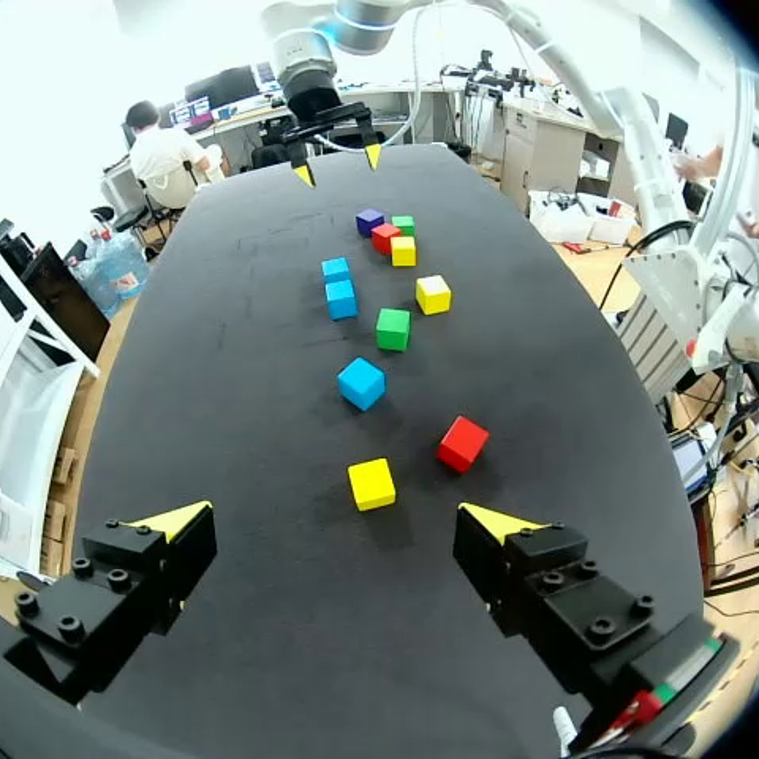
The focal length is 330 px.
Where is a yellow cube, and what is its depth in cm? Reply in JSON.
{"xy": [369, 483], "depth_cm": 24.3}
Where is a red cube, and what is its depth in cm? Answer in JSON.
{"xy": [460, 445], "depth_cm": 24.6}
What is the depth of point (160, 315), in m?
0.450
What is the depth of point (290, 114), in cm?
179.1
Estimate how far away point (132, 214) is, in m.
1.828
